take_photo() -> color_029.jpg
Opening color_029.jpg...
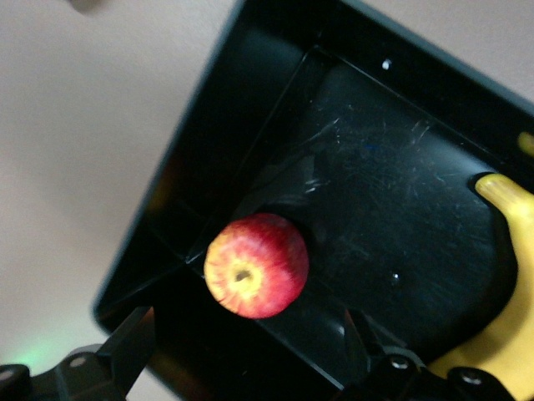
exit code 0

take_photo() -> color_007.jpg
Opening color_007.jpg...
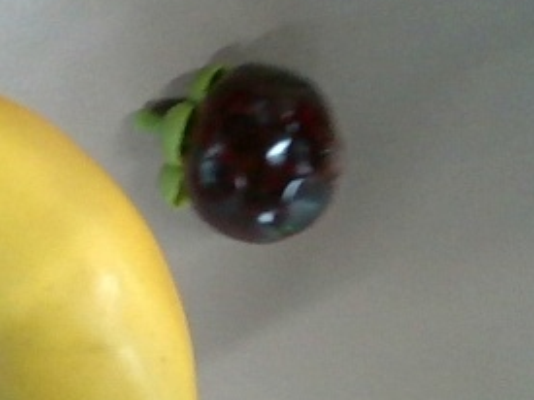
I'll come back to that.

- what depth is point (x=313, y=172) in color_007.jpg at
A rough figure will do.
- approx. 25 centimetres
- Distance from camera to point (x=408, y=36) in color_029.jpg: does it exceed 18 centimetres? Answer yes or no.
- no
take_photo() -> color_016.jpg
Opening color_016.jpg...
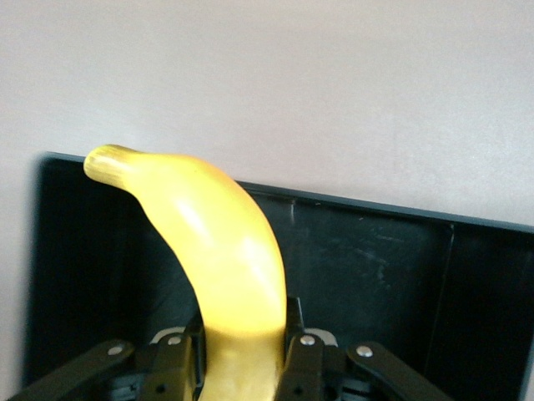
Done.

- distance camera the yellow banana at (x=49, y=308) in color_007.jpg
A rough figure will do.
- approx. 11 centimetres
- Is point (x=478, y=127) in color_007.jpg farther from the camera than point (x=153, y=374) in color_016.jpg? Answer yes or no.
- yes
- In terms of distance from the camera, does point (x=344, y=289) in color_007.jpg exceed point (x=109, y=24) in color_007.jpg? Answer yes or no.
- yes
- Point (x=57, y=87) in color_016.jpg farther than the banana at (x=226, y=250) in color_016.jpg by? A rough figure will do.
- approx. 19 centimetres
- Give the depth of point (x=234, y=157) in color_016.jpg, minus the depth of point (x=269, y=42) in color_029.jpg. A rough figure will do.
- 11 centimetres
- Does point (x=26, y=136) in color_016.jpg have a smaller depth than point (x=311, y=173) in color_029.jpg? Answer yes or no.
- no
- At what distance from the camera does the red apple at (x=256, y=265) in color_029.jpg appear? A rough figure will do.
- approx. 21 centimetres
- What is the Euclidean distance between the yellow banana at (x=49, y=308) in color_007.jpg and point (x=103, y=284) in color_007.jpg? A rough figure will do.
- approx. 1 centimetre
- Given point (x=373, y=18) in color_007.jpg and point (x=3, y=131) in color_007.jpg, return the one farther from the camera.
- point (x=373, y=18) in color_007.jpg
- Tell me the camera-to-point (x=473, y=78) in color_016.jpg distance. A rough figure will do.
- approx. 27 centimetres
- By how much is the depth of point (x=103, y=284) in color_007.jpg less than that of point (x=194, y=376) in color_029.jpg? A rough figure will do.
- 11 centimetres
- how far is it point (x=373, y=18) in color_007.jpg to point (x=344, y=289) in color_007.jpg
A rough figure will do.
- approx. 12 centimetres
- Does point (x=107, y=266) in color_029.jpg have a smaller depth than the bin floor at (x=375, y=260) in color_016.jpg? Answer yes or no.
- no
